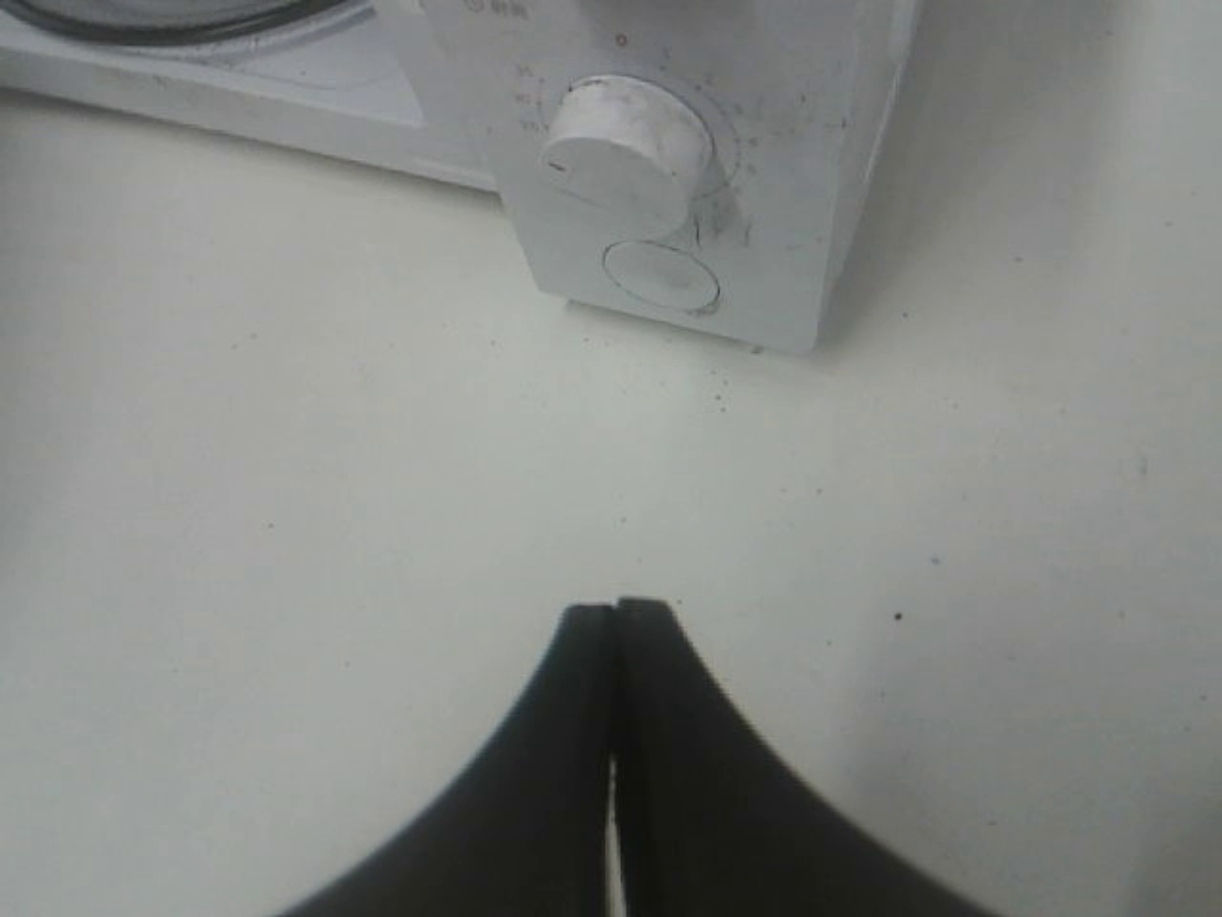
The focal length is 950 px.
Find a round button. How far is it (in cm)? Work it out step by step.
Position in the image: (663, 276)
Endpoints: (604, 262), (716, 290)
Size in pixels = sqrt((716 - 604)^2 + (290 - 262)^2) = 115 px
Real size: about 3.4 cm
Depth = focal length * real size / size in pixels = 950 * 3.4 / 115 = 28.1 cm
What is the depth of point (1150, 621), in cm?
27.3
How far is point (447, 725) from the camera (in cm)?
28.4
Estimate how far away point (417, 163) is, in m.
0.330
